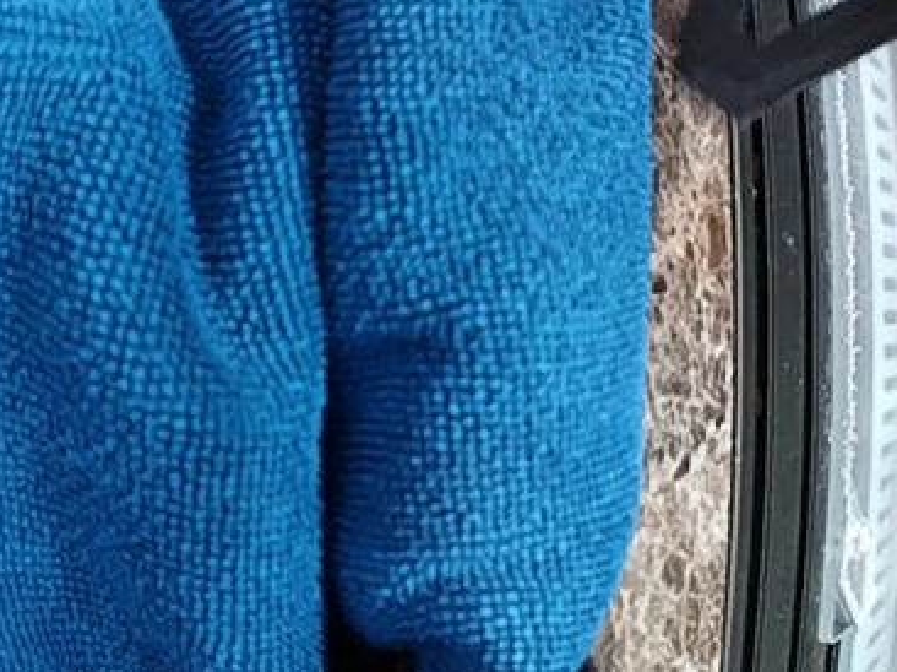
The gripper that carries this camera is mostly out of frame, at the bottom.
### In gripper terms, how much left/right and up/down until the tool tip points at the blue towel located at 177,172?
left 27 mm, up 62 mm

